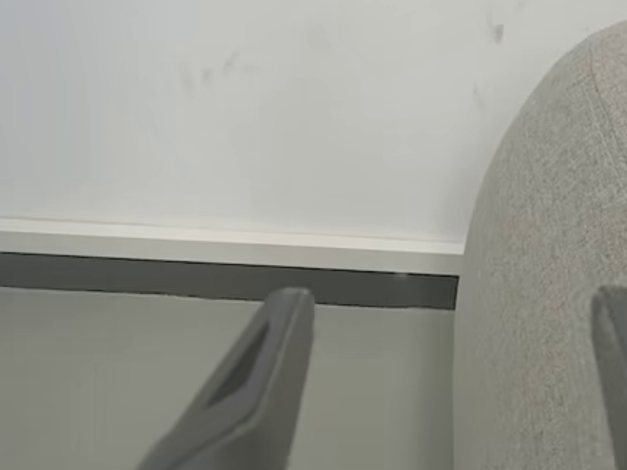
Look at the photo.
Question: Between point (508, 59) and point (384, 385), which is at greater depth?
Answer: Probably point (384, 385).

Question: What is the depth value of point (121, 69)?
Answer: It's about 20.1in away.

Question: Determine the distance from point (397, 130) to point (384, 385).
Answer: The distance is about 7.8in.

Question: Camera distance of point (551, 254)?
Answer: 8.8in from the camera.

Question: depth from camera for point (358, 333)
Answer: The camera is 22.9in from point (358, 333).

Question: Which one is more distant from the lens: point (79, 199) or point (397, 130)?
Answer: Point (79, 199) is deeper.

